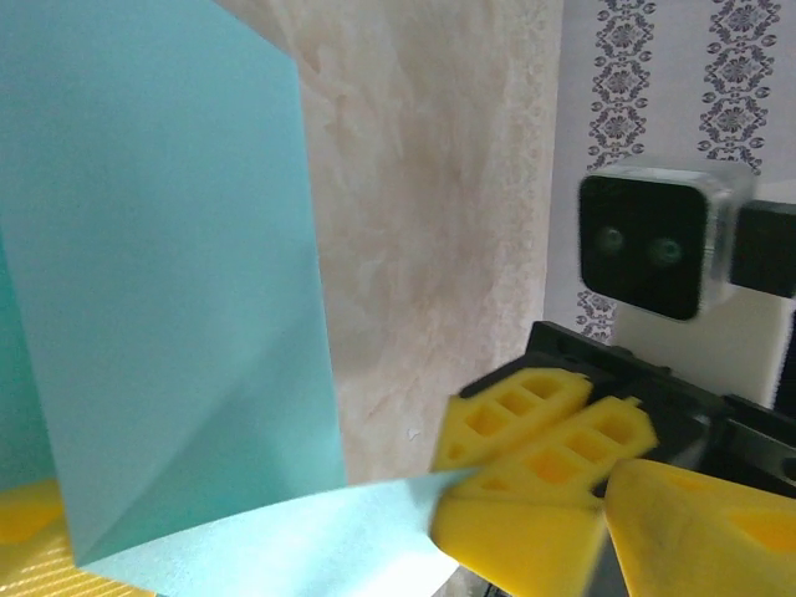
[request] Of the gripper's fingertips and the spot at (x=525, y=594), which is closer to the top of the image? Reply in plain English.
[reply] The gripper's fingertips are nearer the top of the image than the spot at (x=525, y=594).
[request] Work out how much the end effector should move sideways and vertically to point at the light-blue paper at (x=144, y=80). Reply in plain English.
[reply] 53 mm to the left and 69 mm up to line up with the light-blue paper at (x=144, y=80).
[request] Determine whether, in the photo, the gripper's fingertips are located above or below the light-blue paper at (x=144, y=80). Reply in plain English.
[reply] In the photo, the gripper's fingertips are below the light-blue paper at (x=144, y=80).
